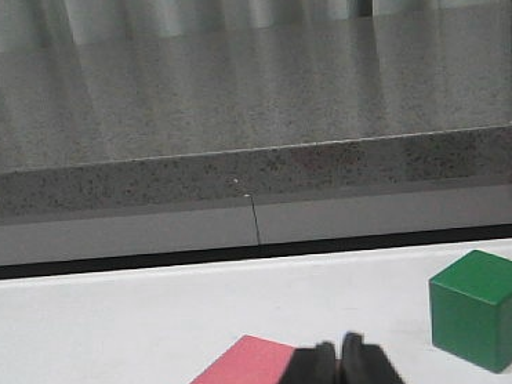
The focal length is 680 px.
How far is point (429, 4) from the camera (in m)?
1.078
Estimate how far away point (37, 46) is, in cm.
113.4
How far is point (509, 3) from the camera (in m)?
1.040
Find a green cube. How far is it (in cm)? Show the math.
Pixel: (487, 294)
Opposite edges: (485, 253), (485, 366)
Span in the image = 366 − 253 = 113 px
Real span ≈ 7.0 cm
Depth = focal length × real span / span in the image = 680 × 7.0 / 113 = 42.1 cm
